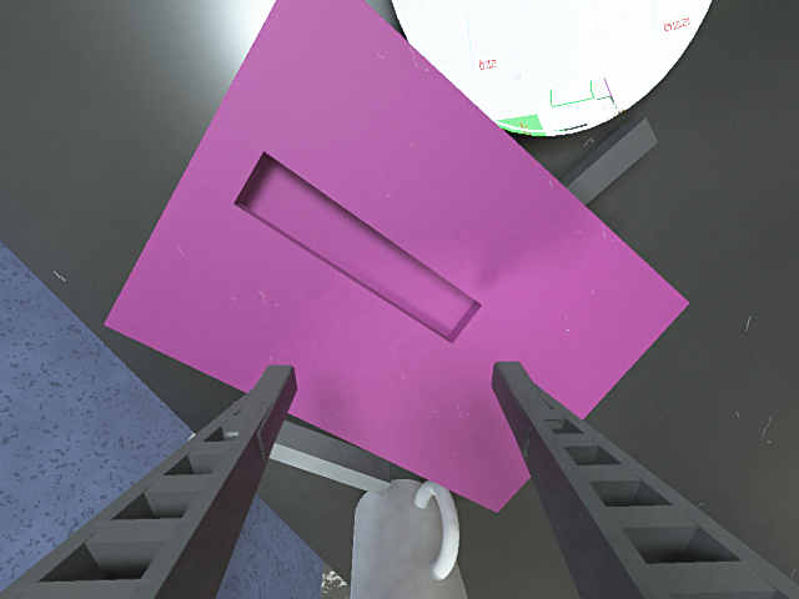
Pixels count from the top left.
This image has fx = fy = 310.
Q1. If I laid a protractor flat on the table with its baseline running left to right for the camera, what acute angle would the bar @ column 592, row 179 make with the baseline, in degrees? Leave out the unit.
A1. 42

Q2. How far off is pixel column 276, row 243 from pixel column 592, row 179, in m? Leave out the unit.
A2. 0.178

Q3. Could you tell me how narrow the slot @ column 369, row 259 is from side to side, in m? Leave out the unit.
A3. 0.022

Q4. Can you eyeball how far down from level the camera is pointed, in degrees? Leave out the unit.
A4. 72

